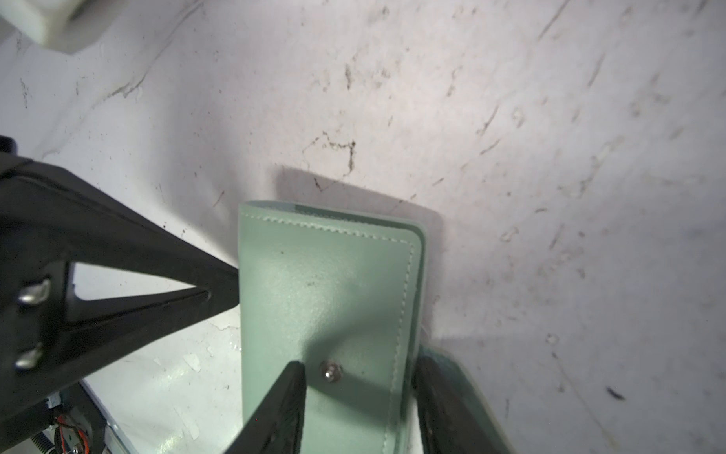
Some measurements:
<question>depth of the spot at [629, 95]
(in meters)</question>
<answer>0.067 meters</answer>
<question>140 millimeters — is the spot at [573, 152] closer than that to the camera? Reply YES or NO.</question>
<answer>YES</answer>
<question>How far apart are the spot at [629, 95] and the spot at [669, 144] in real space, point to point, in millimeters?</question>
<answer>14 millimeters</answer>
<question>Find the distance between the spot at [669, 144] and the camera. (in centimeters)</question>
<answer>6.5 centimeters</answer>
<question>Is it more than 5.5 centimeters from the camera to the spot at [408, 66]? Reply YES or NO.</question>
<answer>YES</answer>
